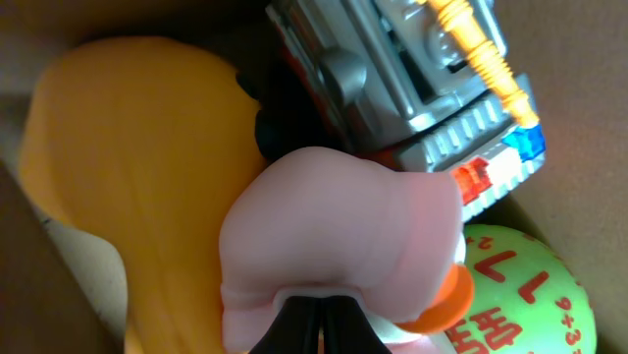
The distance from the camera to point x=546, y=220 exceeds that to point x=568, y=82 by 2.7 centimeters.
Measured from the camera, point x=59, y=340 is 11.4 centimeters away.
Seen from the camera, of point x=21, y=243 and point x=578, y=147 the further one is point x=21, y=243.
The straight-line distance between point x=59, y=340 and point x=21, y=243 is 3.8 centimeters.
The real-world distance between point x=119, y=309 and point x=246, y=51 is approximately 12.2 centimeters.
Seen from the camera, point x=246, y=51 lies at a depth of 12.8 centimeters.
